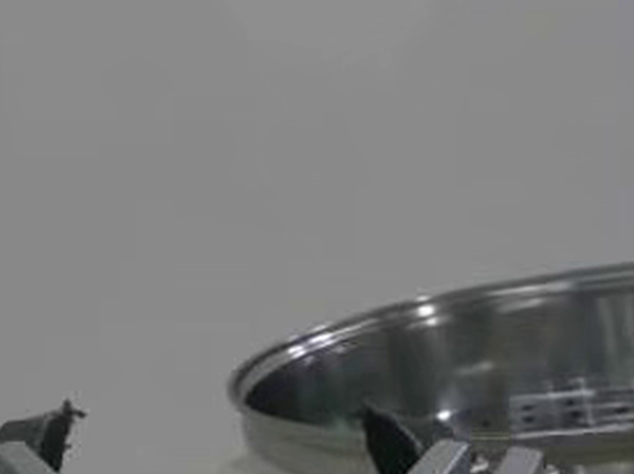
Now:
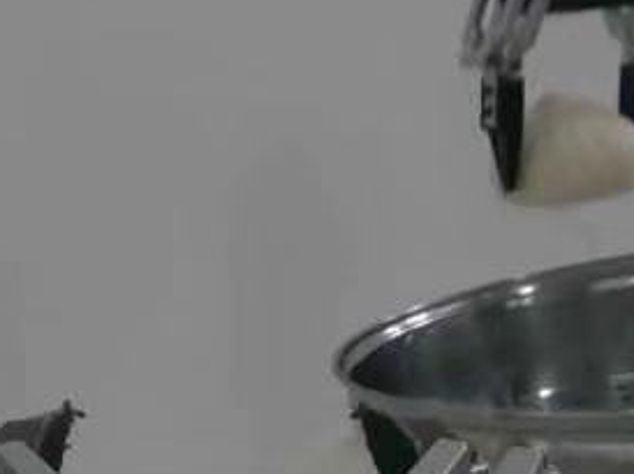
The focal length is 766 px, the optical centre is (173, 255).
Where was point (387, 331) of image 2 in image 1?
[289, 351]
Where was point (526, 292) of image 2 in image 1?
[428, 313]
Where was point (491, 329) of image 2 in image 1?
[393, 350]
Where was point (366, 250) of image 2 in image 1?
[284, 270]
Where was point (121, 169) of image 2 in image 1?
[34, 183]
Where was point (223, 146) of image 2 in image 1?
[140, 162]
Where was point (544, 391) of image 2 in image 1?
[443, 413]
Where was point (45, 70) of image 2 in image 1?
out of view
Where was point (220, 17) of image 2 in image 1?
[139, 31]
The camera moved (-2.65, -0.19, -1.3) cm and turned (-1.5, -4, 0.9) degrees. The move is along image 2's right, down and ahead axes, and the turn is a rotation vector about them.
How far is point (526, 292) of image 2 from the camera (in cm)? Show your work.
Match in image 1: (428, 313)
Lens distortion: small
Without the rotation = (428, 313) rotated by (1.5, 4, -0.9) degrees = (489, 290)
Shift in x = 489 - 526 = -37 px
Pixels from centre = 489 - 173 = 316 px
Depth = (focal length * move right - pixels from centre * move ahead) / shift = (766 * (-2.65) - 316 * (-1.3)) / (-37) = (-2029.9 - (-410.8)) / (-37) = -1619.1 / (-37) = 43.8 cm
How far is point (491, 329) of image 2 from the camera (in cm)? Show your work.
Match in image 1: (393, 350)
Lens distortion: small
Without the rotation = (393, 350) rotated by (1.5, 4, -0.9) degrees = (453, 328)
Shift in x = 453 - 491 = -38 px
Pixels from centre = 453 - 173 = 280 px
Depth = (focal length * move right - pixels from centre * move ahead) / shift = (766 * (-2.65) - 280 * (-1.3)) / (-38) = (-2029.9 - (-364)) / (-38) = -1665.9 / (-38) = 43.8 cm
